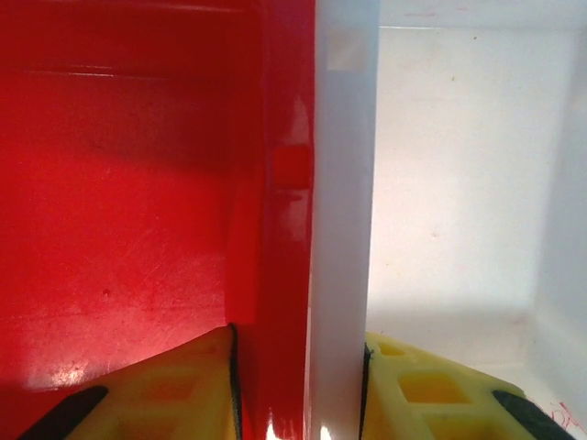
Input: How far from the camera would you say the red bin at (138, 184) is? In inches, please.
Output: I'd say 5.0in.
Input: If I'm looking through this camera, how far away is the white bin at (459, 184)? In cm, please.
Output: Around 15.5cm.
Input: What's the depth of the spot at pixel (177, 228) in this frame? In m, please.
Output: The spot at pixel (177, 228) sits about 0.132m away.
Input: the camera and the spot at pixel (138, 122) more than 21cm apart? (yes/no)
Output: no
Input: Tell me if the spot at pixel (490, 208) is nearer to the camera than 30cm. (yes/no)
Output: yes
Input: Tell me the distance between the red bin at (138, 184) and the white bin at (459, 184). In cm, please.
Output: 13.1cm or so.
